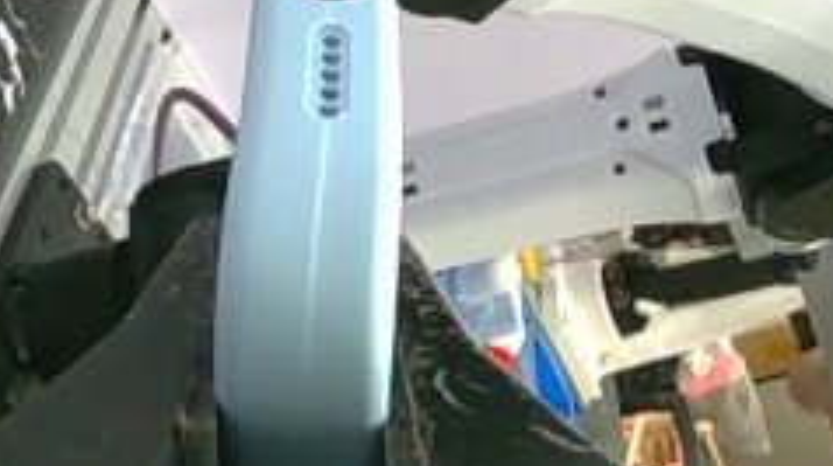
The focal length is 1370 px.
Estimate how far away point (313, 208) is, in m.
0.094
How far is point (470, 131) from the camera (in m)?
0.563
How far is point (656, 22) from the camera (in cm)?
42.6
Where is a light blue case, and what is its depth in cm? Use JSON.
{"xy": [313, 204], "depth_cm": 9.4}
